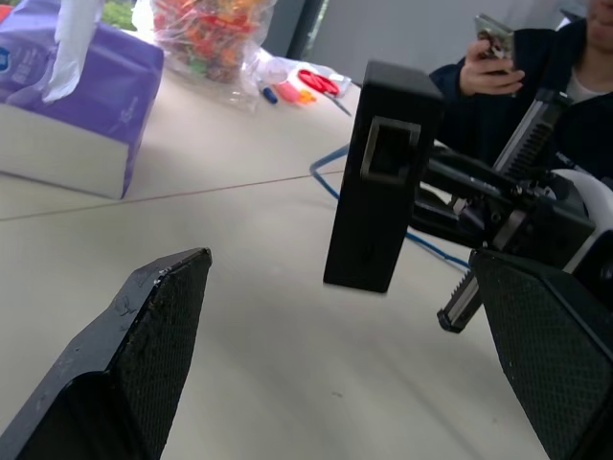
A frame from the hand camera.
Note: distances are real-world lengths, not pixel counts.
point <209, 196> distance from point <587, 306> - 252 millimetres
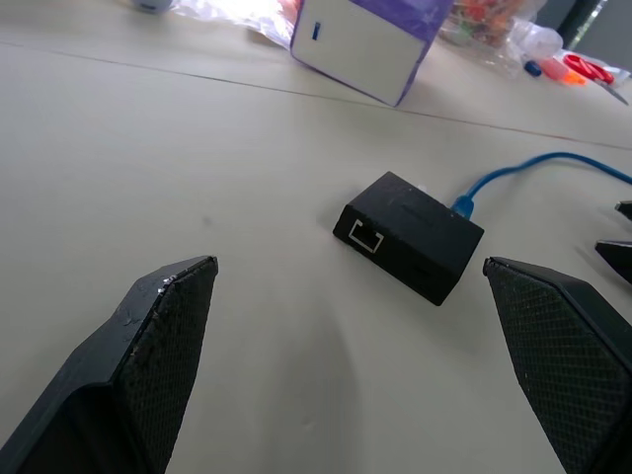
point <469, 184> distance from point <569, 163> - 125 millimetres
